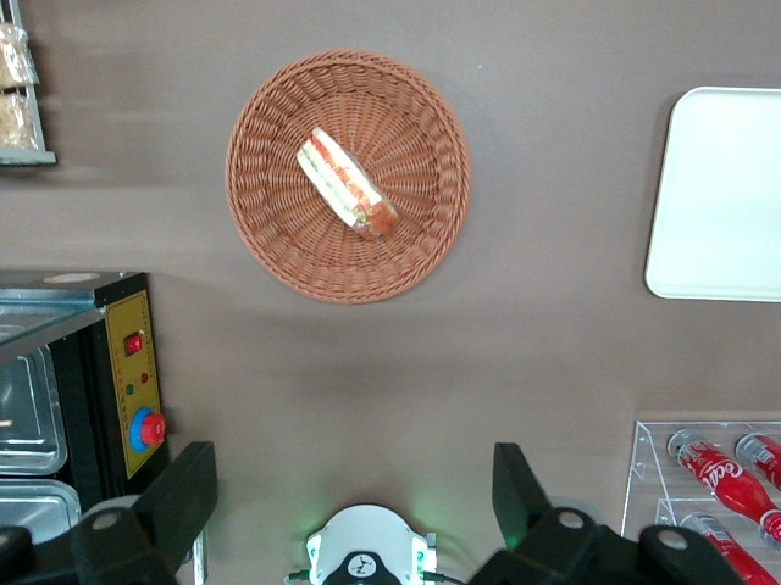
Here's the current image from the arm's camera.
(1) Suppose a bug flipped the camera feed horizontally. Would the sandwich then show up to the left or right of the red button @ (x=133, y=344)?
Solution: left
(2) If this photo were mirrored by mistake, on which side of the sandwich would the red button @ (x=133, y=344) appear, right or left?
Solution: right
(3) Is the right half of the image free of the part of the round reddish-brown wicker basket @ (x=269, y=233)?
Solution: yes
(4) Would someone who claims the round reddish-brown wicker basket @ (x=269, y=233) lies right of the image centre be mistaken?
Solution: yes
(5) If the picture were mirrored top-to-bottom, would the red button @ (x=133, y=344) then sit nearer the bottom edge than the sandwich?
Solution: no
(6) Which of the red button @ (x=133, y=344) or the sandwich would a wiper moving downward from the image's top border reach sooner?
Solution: the sandwich
